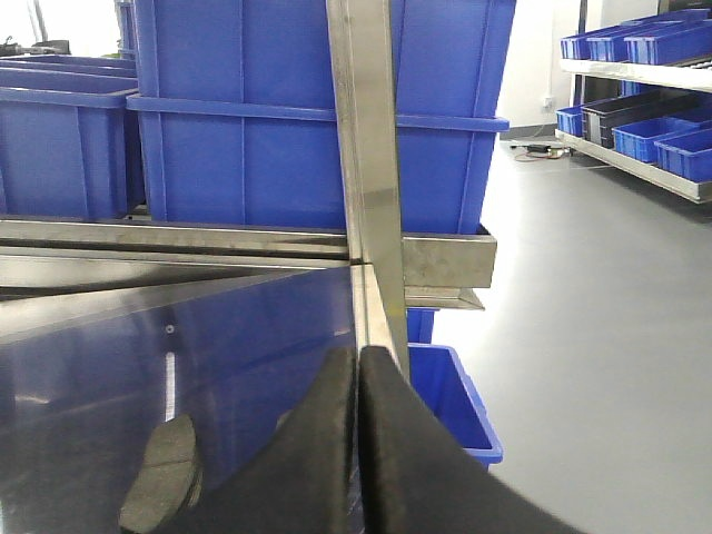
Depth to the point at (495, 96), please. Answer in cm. approx. 68.8 centimeters
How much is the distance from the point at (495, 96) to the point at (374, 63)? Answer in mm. approx. 195 millimeters
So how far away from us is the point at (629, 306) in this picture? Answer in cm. approx. 217.9 centimeters
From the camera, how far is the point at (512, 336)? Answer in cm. approx. 202.4 centimeters
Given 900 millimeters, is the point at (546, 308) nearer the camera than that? no
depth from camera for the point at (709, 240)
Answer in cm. approx. 275.1 centimeters
